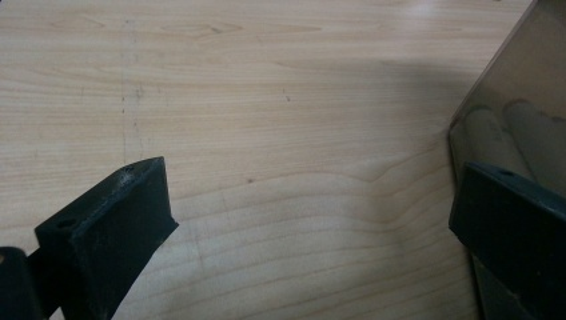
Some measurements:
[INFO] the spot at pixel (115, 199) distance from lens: 6.6 cm
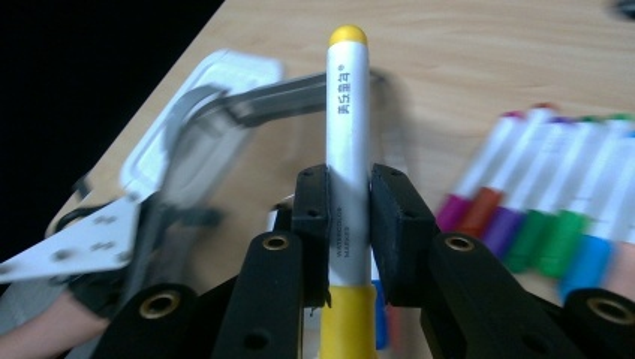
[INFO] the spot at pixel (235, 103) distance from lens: 23.2 cm
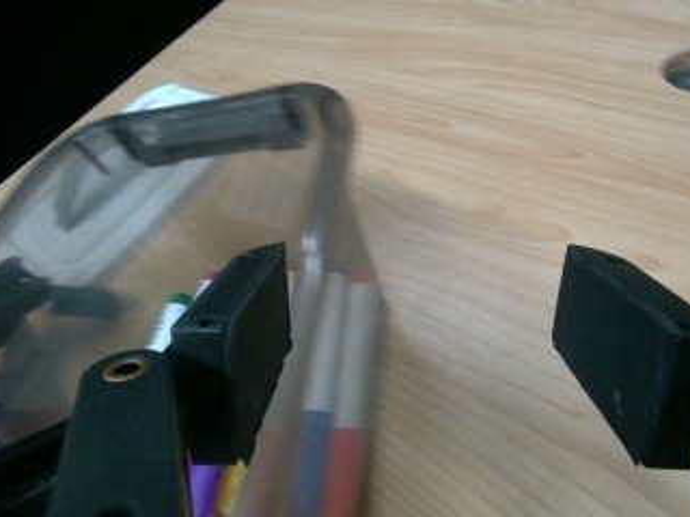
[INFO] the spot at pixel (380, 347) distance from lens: 26.3 cm
